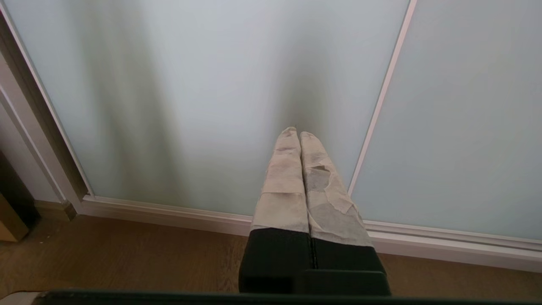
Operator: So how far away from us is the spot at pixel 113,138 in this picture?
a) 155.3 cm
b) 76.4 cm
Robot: b
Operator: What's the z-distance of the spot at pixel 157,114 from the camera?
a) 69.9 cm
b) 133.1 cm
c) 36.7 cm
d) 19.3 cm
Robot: a
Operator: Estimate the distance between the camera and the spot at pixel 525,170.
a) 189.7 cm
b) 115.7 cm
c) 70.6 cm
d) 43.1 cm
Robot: c
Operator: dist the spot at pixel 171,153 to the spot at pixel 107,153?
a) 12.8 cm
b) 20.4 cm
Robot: b
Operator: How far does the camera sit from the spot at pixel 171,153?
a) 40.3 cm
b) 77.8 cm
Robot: b
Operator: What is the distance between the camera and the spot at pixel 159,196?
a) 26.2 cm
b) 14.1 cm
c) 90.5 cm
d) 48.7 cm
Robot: c
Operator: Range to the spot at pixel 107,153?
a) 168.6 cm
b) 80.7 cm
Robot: b
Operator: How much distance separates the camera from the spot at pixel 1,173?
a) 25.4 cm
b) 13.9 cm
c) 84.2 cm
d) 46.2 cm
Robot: c
